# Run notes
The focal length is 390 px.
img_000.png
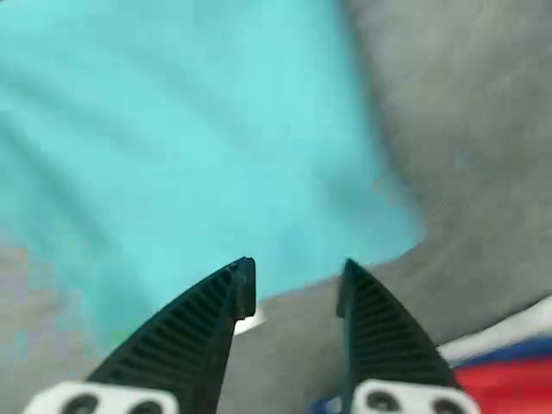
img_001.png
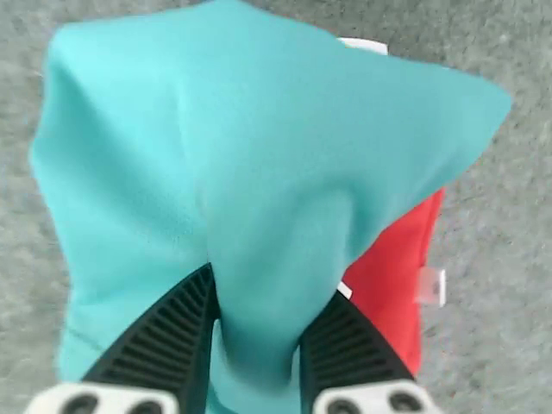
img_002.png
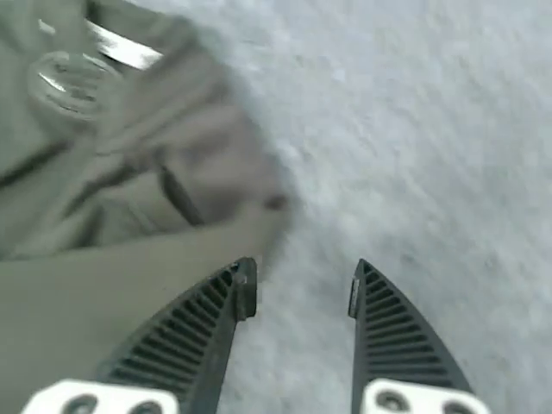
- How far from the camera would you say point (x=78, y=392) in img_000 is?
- Around 7.1 cm.
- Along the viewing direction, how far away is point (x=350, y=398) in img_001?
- 7.4 cm from the camera.
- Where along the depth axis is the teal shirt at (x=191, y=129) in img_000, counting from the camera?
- I'd estimate 17.7 cm.
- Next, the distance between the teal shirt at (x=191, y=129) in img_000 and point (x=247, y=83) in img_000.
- Close to 3.3 cm.
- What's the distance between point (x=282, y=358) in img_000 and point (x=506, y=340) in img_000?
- I'd say 12.5 cm.
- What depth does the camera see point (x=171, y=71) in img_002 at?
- 17.7 cm, roughly.
